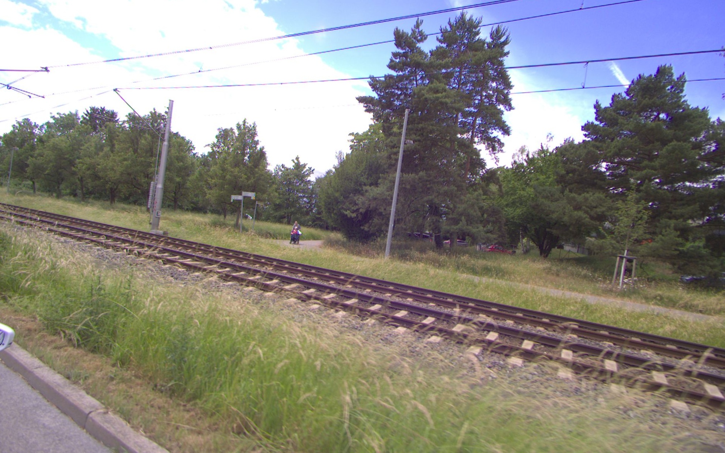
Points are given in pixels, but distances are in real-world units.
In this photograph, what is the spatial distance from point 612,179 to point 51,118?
88.1 meters

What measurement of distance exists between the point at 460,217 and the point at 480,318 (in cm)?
1555

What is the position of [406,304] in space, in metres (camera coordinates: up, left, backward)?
(-1.49, -0.97, -8.49)

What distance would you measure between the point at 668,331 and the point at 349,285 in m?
9.33

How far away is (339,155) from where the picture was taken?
25.8m

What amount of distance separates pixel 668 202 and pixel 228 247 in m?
24.5

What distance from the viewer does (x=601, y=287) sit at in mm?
18033

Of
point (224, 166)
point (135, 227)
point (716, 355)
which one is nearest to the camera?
point (716, 355)

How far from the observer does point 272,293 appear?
28.3 ft

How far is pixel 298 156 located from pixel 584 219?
2053 inches

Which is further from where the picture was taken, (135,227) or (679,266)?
(135,227)

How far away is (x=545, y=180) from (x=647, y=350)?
34.5 m

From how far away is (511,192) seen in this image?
4032 cm

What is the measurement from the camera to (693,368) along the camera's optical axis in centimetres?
643

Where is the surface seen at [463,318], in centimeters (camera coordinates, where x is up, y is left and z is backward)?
(-165, -208, -782)

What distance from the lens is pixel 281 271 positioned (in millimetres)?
12475

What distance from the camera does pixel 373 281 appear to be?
41.9 ft

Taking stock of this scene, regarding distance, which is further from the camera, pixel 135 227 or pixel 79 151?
pixel 79 151

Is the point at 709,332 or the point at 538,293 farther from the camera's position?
the point at 538,293

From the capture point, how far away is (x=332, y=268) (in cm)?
1686

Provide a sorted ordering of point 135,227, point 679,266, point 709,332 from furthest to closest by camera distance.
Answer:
point 135,227, point 679,266, point 709,332

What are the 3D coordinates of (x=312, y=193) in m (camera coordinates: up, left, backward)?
(7.04, 8.74, -63.63)

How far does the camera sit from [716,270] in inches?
748
